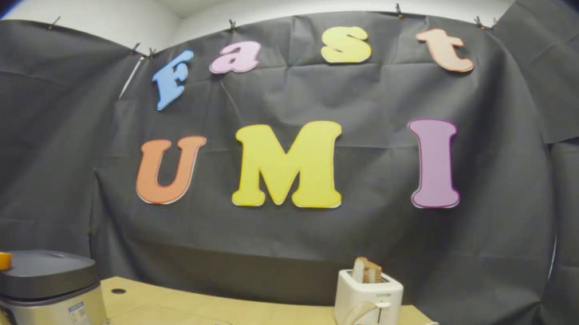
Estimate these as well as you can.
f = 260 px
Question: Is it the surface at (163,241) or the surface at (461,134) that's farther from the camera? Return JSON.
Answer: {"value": "surface at (163,241)"}

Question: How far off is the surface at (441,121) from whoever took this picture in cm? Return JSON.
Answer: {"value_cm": 74.8}

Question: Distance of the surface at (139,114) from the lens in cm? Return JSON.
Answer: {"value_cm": 114.3}

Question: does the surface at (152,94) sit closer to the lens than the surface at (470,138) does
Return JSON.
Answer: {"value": false}

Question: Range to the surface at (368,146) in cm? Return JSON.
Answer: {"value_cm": 79.4}

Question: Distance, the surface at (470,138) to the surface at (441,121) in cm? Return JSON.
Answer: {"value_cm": 11.3}

